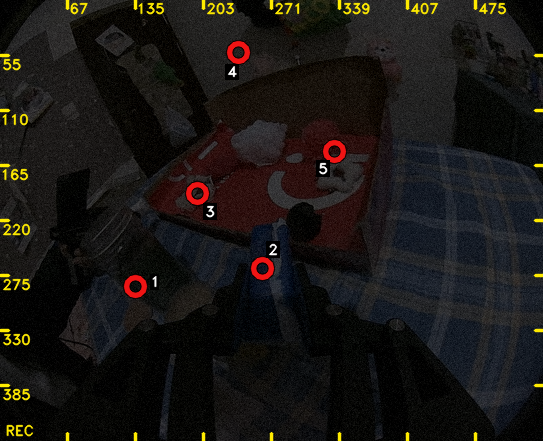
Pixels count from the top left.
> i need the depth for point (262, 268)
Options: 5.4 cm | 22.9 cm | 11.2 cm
11.2 cm
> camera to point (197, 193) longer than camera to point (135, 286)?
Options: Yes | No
Yes
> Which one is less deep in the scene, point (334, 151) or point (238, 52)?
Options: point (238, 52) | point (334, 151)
point (334, 151)
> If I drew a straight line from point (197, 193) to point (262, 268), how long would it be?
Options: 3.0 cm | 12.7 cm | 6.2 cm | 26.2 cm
26.2 cm
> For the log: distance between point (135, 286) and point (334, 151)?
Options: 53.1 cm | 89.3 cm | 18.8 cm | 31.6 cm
31.6 cm
